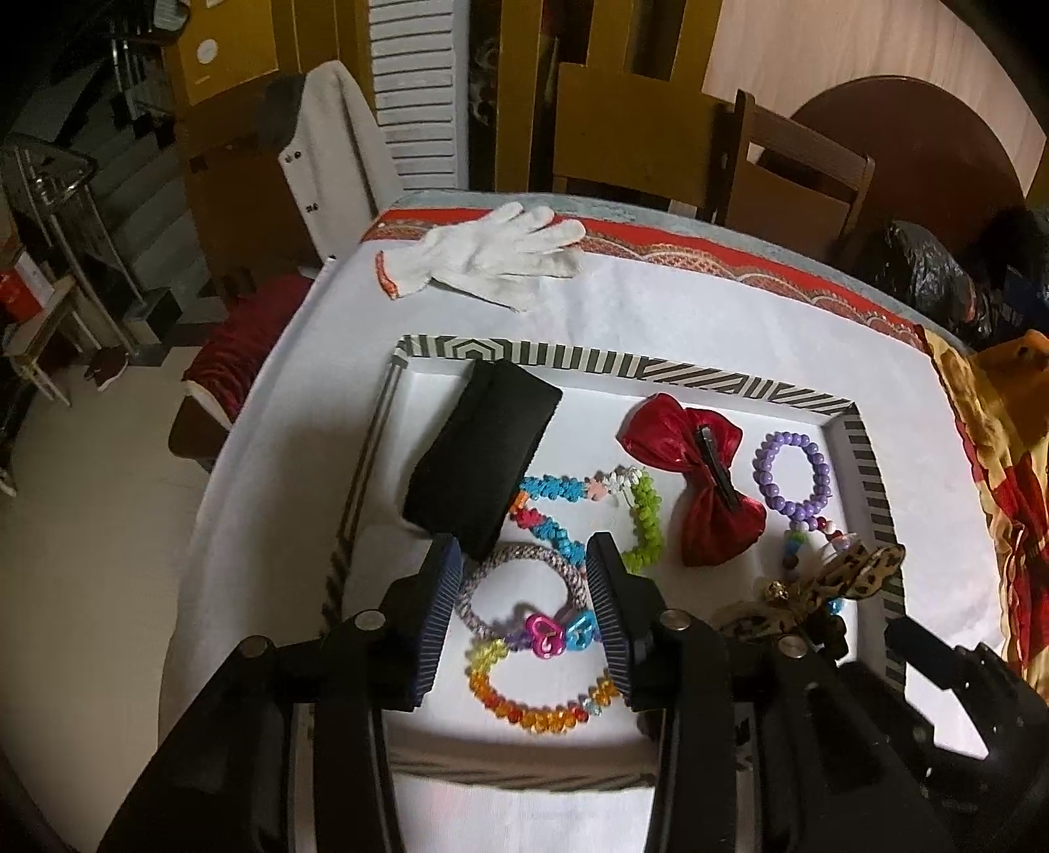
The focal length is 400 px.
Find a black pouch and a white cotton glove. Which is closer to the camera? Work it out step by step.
Black pouch: at (464, 484), depth ≈ 19.3 cm
White cotton glove: at (497, 256), depth ≈ 32.0 cm
Depths: 19.3 < 32.0
Answer: black pouch
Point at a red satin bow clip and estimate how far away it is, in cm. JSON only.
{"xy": [661, 430], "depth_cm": 23.2}
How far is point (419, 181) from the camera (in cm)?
80.2
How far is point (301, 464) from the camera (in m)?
0.223
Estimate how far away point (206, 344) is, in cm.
68.9
